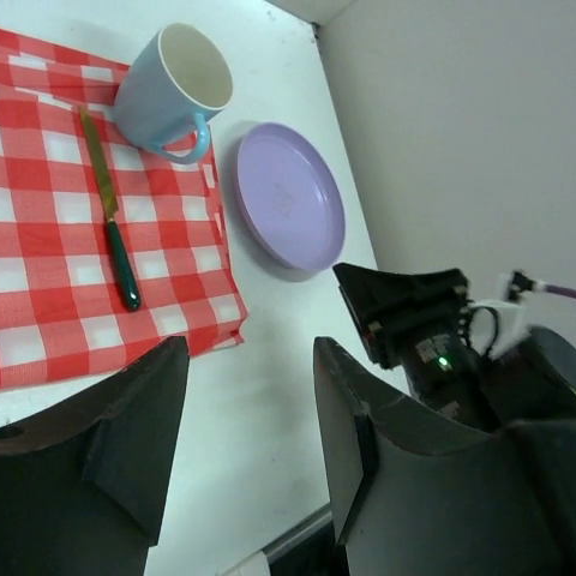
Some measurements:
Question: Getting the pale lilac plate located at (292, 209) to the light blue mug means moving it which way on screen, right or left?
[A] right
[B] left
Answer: B

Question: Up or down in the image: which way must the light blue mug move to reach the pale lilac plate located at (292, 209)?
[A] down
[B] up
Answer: A

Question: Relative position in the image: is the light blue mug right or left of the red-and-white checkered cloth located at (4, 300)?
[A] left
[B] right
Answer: B

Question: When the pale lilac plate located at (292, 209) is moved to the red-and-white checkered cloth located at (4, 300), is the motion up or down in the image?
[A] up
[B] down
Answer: B

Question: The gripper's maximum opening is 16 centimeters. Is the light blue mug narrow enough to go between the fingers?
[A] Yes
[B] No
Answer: A

